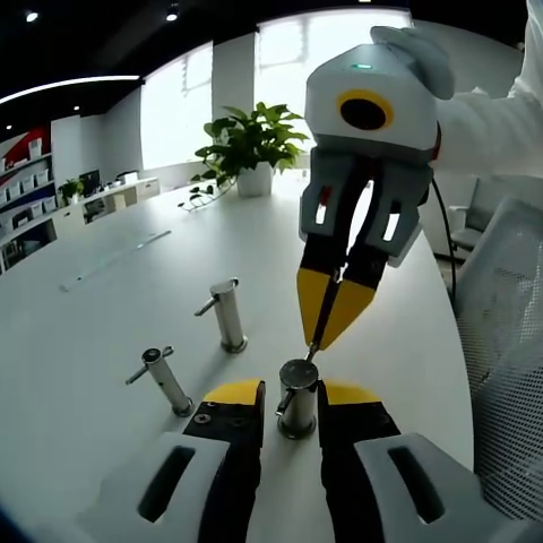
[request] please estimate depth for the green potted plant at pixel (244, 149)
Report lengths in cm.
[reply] roughly 70.9 cm
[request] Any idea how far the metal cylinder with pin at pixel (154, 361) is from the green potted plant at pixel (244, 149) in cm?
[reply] roughly 75.9 cm
